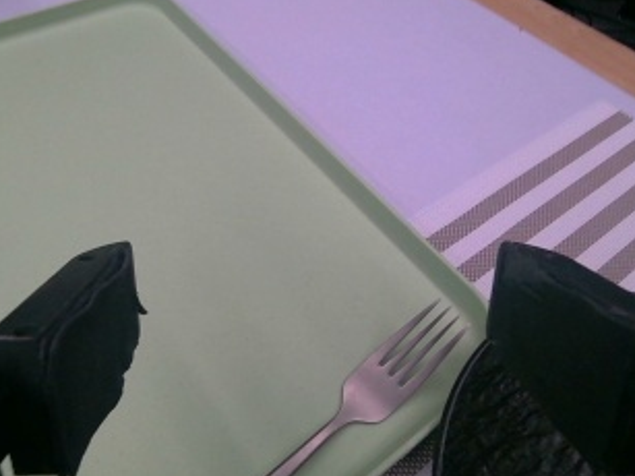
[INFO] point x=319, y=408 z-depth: 7.7 inches.
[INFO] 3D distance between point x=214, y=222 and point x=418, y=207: 4.7 inches.
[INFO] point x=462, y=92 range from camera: 13.4 inches.
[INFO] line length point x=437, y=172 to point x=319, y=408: 6.5 inches.
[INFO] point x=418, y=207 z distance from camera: 10.7 inches.
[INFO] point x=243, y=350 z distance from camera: 8.1 inches.
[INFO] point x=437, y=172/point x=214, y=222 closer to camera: Point x=214, y=222.
